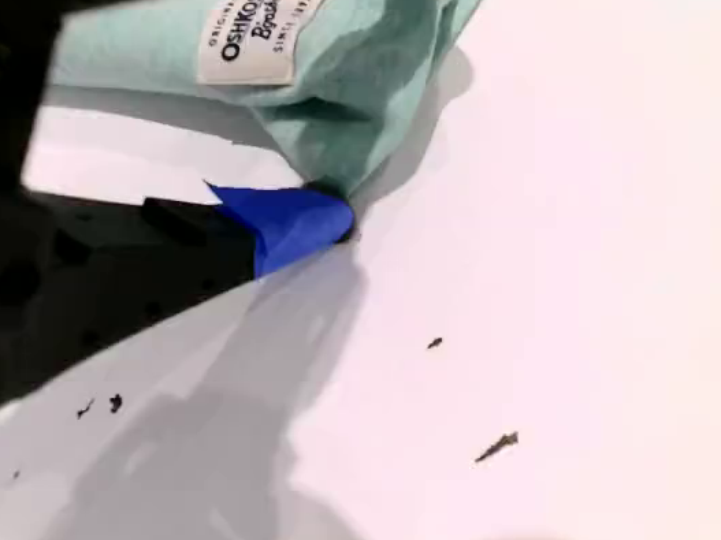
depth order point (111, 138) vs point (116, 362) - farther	Point (111, 138).
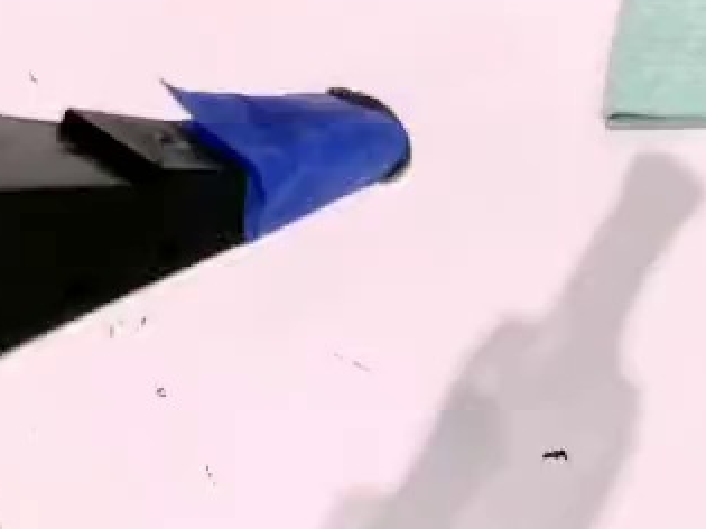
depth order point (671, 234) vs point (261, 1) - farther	Point (261, 1).
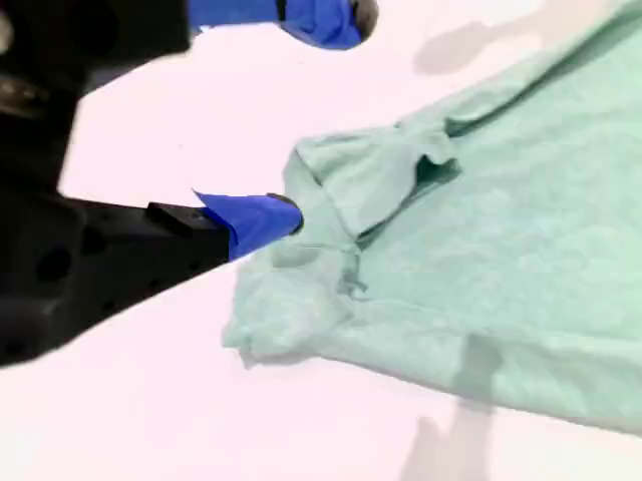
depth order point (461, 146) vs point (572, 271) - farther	Point (461, 146).
